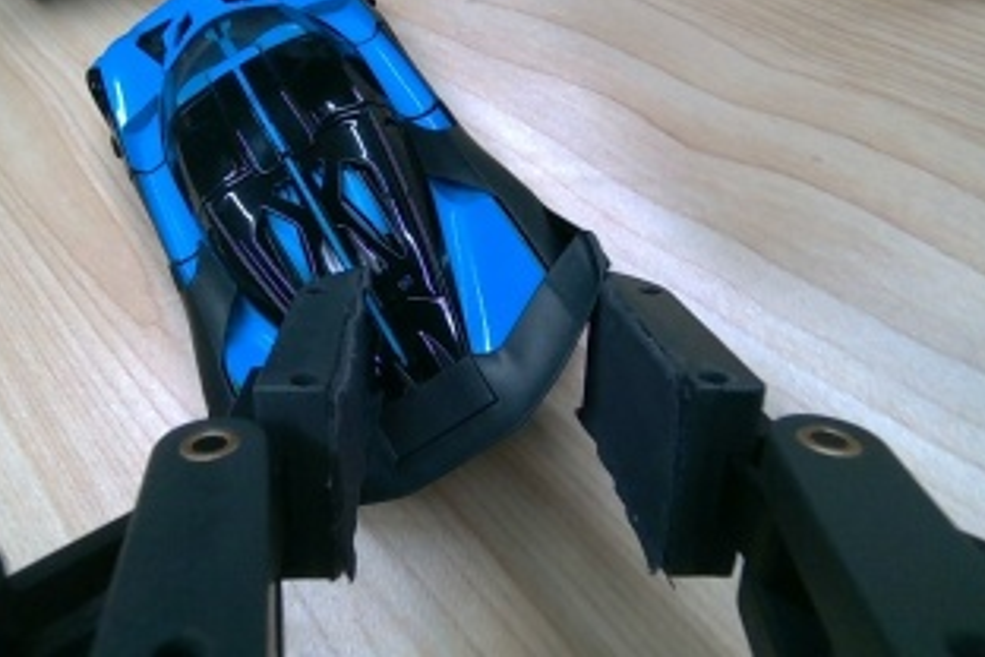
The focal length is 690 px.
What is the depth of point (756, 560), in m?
0.067
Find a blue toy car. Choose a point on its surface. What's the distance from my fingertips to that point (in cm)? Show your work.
Where the fingertips would meet: pixel (476, 317), depth ≈ 11.2 cm
Blue toy car: pixel (314, 175), depth ≈ 11.7 cm
Forward = object depth - fingertip depth = 11.7 - 11.2 = 0.5 cm
Right of the fingertips ≈ -2.7 cm
Down from the fingertips ≈ -2.4 cm
Distance = sqrt(forward^2 + right^2 + down^2) = sqrt(0.5^2 + (-2.7)^2 + (-2.4)^2) = 3.6 cm
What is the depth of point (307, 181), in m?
0.116
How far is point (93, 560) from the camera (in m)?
0.062
